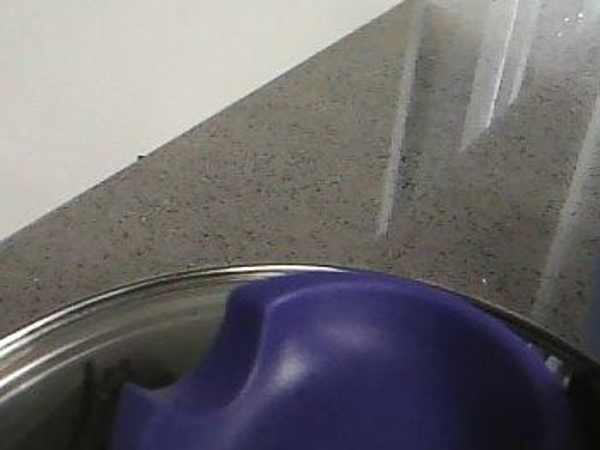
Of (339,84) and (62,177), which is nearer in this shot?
(62,177)

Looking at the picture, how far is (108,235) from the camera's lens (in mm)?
447

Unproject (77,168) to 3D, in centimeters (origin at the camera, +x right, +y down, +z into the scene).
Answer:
(-11.9, -3.1, 46.1)

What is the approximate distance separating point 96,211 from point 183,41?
110mm

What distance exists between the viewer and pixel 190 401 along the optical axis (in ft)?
0.377

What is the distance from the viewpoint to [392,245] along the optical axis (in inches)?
18.17

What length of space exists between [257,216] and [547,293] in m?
0.163

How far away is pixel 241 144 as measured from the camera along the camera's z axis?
1.729 ft

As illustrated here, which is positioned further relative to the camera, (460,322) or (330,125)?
(330,125)

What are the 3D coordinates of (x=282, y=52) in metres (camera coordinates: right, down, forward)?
(-0.012, -0.121, 0.588)

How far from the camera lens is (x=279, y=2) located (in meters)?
0.558

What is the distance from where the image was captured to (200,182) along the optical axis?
0.493 meters

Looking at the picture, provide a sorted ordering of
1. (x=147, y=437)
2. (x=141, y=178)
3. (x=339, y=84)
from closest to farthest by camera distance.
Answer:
(x=147, y=437), (x=141, y=178), (x=339, y=84)

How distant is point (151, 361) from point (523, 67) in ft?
1.718

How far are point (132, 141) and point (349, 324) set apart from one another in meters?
0.384

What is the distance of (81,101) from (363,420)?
1.160 ft

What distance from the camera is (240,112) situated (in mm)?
557

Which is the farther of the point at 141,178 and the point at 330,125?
the point at 330,125

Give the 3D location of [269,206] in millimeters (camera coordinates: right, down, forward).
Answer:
(-17, -11, 480)

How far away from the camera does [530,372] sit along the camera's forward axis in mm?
117

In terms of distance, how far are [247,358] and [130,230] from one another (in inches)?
13.50

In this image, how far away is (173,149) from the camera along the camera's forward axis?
1.696 feet

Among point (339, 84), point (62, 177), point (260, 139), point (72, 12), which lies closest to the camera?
point (72, 12)
